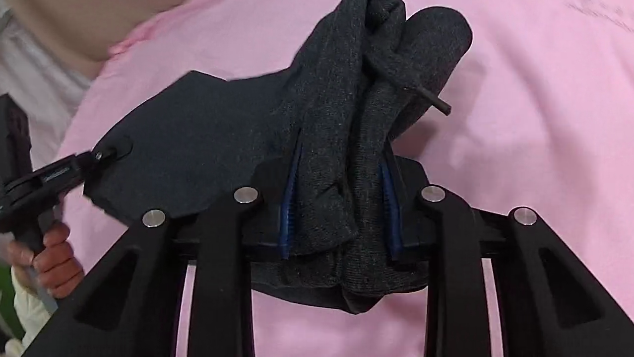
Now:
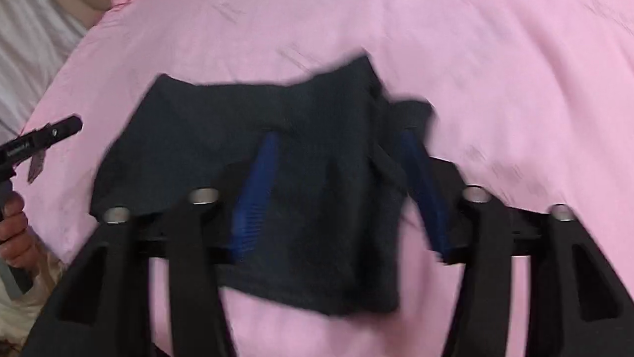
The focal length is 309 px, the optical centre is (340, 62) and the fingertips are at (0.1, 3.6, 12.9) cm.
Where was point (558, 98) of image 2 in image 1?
[540, 134]
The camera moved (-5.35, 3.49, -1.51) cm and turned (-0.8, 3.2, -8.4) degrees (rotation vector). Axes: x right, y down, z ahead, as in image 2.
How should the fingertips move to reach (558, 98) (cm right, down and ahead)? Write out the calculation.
Same point in image 1: (540, 134)
Lens distortion: too large to triangulate
Depth by eye ~ 19.2 cm
Right of the camera ~ 16.8 cm
Down from the camera ~ 2.8 cm
From the fingertips = (right, down, depth) - fingertips = (16.8, 2.8, 19.2) - (0.1, 3.6, 12.9) = (16.7, -0.8, 6.3) cm
Between the fingers? no
